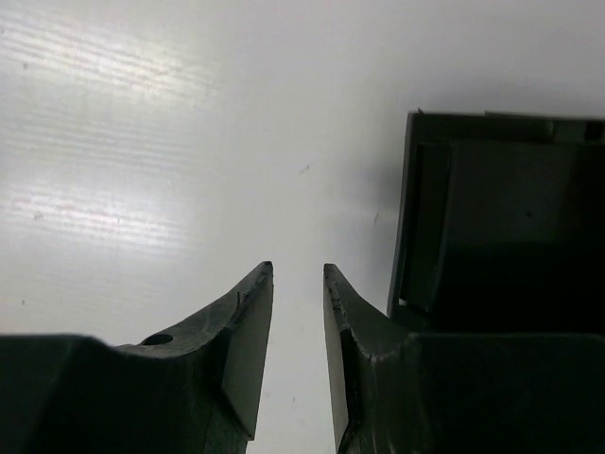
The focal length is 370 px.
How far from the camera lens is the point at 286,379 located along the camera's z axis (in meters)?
0.262

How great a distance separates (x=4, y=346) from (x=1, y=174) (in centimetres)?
23.1

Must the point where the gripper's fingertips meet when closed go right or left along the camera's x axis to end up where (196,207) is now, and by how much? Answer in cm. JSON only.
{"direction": "left", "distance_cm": 6.2}

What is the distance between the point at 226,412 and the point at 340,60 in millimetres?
176

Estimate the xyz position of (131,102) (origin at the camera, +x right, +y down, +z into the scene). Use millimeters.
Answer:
(-96, -66, 198)

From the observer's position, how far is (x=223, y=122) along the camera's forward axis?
203 mm

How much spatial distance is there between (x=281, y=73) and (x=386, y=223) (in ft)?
0.344

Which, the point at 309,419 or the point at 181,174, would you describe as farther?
the point at 309,419

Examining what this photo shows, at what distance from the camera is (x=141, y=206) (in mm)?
217

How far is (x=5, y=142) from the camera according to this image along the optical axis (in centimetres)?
20.2

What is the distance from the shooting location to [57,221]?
218 mm

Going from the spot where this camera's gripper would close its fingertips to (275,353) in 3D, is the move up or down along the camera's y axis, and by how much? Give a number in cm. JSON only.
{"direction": "down", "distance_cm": 6.9}

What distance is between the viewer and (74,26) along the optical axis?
0.607 feet

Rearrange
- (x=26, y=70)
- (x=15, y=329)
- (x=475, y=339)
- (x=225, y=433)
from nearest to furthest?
(x=475, y=339), (x=225, y=433), (x=26, y=70), (x=15, y=329)

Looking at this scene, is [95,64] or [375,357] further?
[95,64]

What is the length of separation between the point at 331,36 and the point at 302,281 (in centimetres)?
14.2

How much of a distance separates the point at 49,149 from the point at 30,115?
1.9cm

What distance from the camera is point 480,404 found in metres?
0.030

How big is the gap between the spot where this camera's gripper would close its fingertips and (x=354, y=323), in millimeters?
65

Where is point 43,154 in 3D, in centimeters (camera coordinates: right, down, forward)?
(-14.9, -3.9, 20.5)

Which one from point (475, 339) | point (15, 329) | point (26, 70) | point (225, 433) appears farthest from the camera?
point (15, 329)

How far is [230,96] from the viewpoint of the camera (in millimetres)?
199

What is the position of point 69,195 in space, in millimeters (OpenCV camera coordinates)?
(-140, -17, 213)

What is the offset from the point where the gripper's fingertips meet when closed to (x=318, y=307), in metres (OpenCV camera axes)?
(0.010, 0.036, 0.094)

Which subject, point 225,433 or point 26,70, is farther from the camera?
point 26,70

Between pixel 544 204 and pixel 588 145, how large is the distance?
38 millimetres

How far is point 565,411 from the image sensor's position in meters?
0.030
